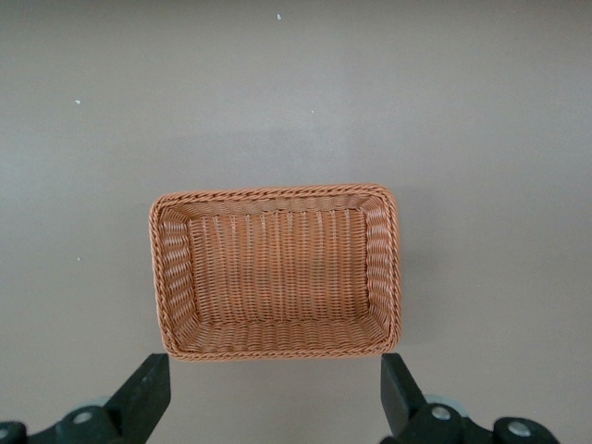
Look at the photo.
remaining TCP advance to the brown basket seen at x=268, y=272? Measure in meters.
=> 0.390 meters from the fingertips.
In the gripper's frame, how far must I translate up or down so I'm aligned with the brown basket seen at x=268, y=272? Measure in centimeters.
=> Move 4.4 centimeters down.
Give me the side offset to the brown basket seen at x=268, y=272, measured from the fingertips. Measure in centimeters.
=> Estimate: 3.7 centimeters left.
